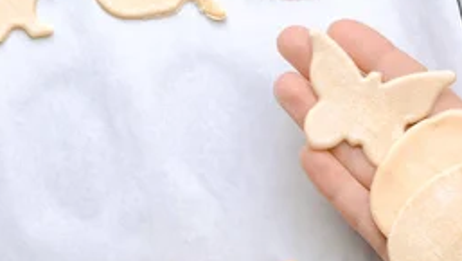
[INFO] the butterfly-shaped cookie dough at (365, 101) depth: 68 cm.
